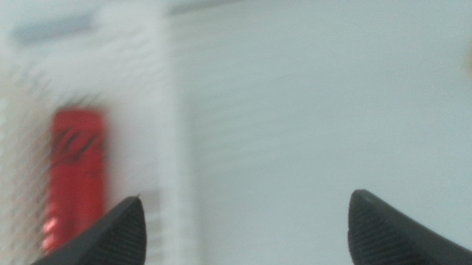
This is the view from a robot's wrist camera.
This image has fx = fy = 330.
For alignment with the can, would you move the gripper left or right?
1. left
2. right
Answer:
1. left
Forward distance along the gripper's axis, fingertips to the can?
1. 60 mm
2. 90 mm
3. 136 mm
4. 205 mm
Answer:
4. 205 mm
